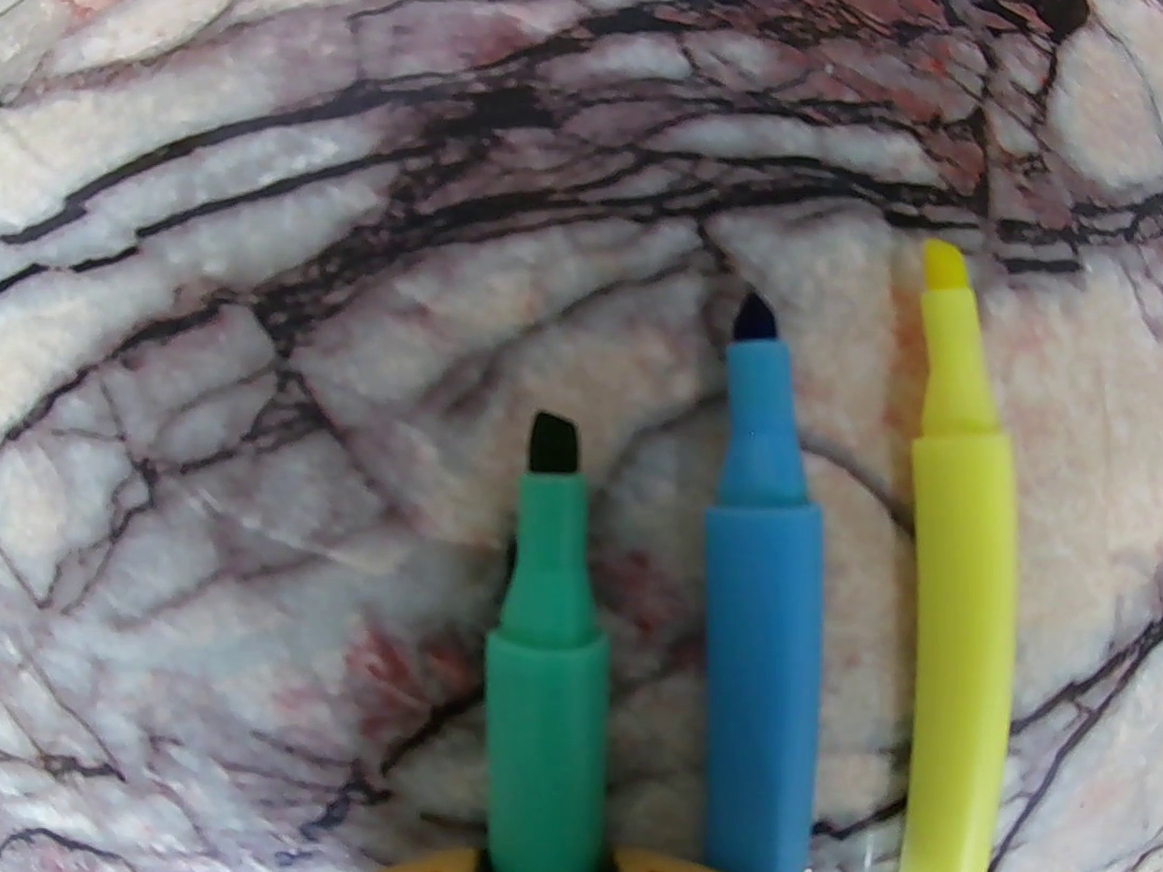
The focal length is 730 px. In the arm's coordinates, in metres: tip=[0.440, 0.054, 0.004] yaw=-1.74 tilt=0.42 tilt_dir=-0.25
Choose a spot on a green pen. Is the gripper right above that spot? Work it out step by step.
Green pen: pixel (544, 659)
Where the gripper would land: (568, 820)
Offset right in the picture ~ -0.004 m
Offset up in the picture ~ 0.028 m
Picture right, in the arm's axes = (cos(yaw), sin(yaw)) = (cos(-1.74), sin(-1.74)) = (-0.168, -0.986)
Picture up, in the arm's axes = (-sin(yaw), cos(yaw)) = (0.986, -0.168)
Move = offset right * picture right + offset up * picture up = -0.004 * (-0.168, -0.986) + 0.028 * (0.986, -0.168) = (0.028, -0.001) m
New position = tip + move = (0.440, 0.054) + (0.028, -0.001) = (0.468, 0.053) m
Length of the move = sqrt(0.028**2 + (-0.001)**2) = 0.028 m
Lined up (within 0.02 m)? 0.028 >= 0.02, so no
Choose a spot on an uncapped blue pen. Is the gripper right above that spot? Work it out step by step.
Uncapped blue pen: pixel (759, 636)
Where the gripper would land: (568, 820)
Offset right in the picture ~ 0.021 m
Offset up in the picture ~ 0.029 m
Picture right, in the arm's axes = (cos(yaw), sin(yaw)) = (cos(-1.74), sin(-1.74)) = (-0.168, -0.986)
Picture up, in the arm's axes = (-sin(yaw), cos(yaw)) = (0.986, -0.168)
Move = offset right * picture right + offset up * picture up = 0.021 * (-0.168, -0.986) + 0.029 * (0.986, -0.168) = (0.025, -0.026) m
New position = tip + move = (0.440, 0.054) + (0.025, -0.026) = (0.465, 0.028) m
Length of the move = sqrt(0.025**2 + (-0.026)**2) = 0.036 m
Lined up (within 0.02 m)? 0.036 >= 0.02, so no
